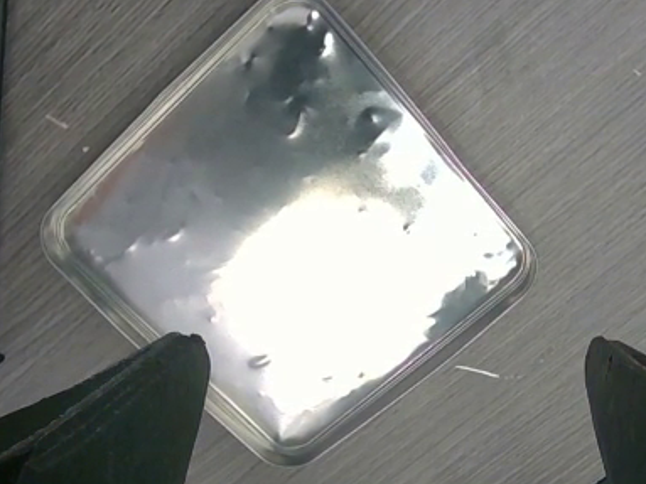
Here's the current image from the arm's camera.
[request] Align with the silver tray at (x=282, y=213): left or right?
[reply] Left
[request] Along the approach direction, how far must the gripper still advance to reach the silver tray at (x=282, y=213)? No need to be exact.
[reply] 15 centimetres
